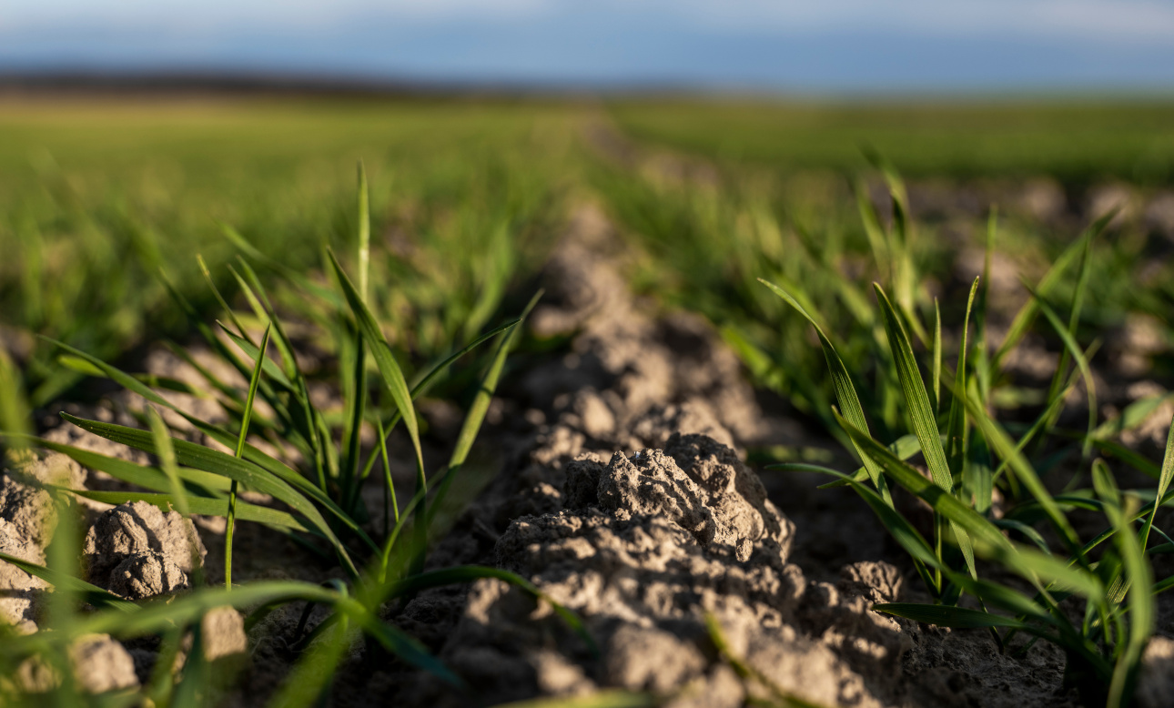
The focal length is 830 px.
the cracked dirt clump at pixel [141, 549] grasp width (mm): 41
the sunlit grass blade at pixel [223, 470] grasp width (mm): 7
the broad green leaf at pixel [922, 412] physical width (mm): 7
